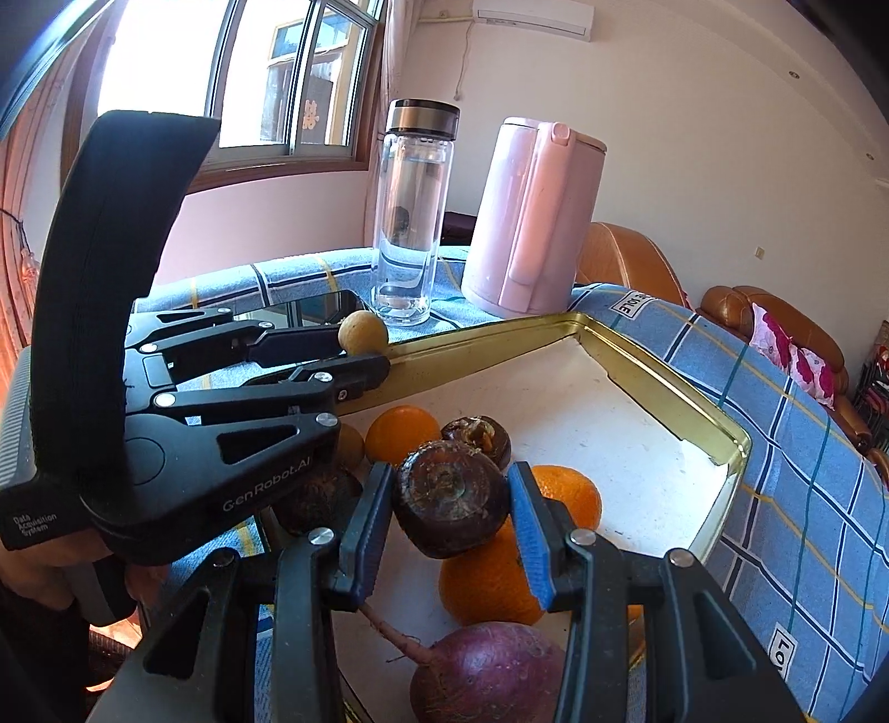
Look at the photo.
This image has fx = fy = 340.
Width-wise, the dark chestnut near (450, 498) comes in at 3.9 centimetres.
The dark chestnut near (450, 498) sits 10.6 centimetres from the camera.
The purple root near (489, 673) sits 6.4 centimetres from the camera.
